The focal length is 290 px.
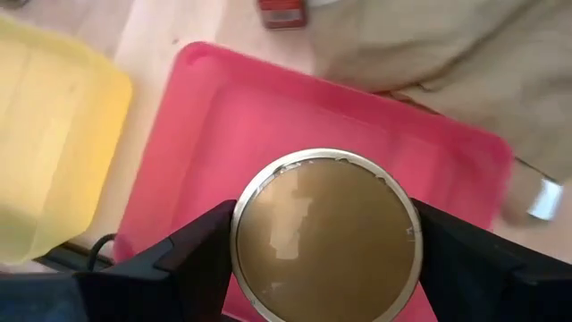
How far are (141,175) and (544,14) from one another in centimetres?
36.1

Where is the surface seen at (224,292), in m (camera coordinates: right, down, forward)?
(-0.020, 0.040, 0.089)

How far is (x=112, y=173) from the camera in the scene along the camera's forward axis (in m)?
0.291

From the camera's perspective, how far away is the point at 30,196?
297 millimetres

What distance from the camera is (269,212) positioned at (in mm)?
88

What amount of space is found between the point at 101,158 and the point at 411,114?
0.286 metres

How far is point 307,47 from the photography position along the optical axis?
0.277 meters

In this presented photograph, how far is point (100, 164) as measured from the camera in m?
0.275

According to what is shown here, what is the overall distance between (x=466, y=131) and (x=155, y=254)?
23.3 cm

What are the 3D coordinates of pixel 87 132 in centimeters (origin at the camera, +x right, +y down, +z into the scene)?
(-17.0, -2.6, 24.2)

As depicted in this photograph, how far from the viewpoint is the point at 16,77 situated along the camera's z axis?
30.0 centimetres

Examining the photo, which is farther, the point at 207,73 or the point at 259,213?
the point at 207,73

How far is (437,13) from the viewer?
22.9 cm

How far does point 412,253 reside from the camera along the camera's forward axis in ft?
0.270

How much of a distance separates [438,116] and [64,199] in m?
0.322

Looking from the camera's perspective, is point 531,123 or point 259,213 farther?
point 531,123

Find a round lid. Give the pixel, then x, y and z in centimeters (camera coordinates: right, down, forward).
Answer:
(325,234), at (1.1, 2.1, 8.5)

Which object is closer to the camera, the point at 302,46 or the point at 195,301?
the point at 195,301
